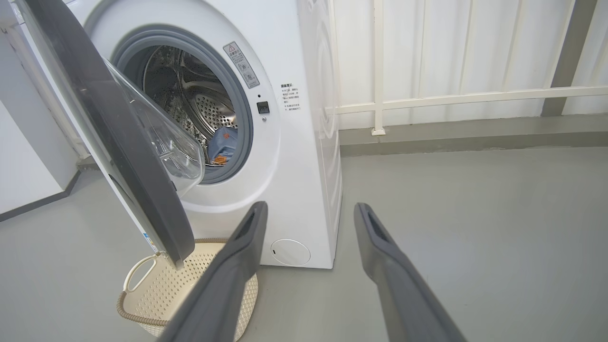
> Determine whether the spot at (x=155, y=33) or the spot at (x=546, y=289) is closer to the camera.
the spot at (x=155, y=33)
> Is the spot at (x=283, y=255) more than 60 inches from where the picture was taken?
nope
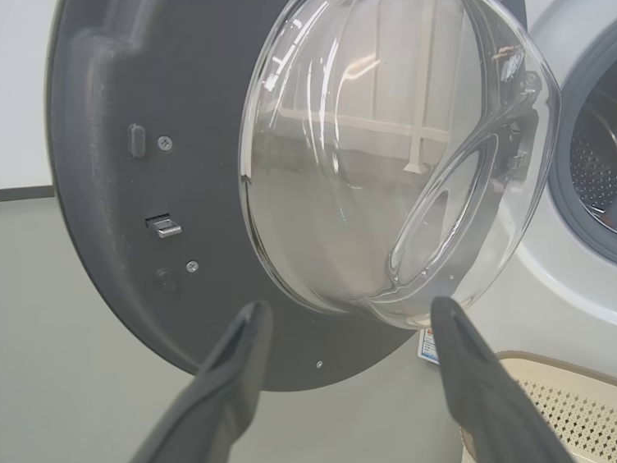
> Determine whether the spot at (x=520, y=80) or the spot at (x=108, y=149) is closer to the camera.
the spot at (x=108, y=149)
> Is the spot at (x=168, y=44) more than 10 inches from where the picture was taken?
nope
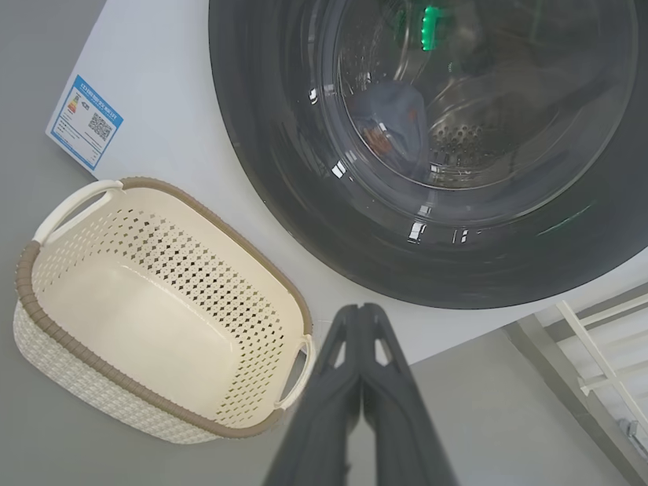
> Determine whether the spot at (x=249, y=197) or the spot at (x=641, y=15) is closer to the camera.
the spot at (x=641, y=15)
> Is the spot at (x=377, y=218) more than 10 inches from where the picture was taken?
yep
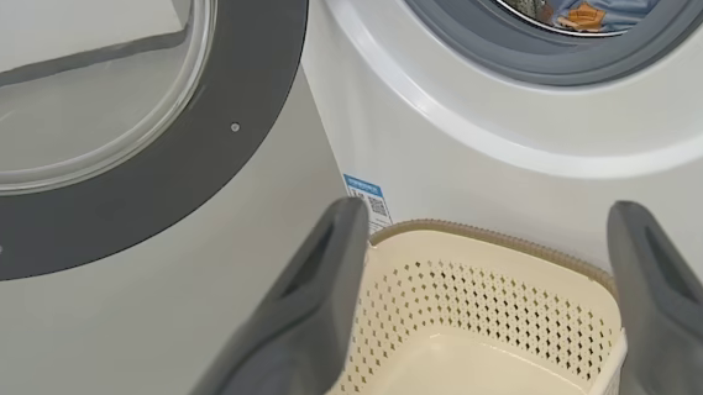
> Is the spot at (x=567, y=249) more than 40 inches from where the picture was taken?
nope
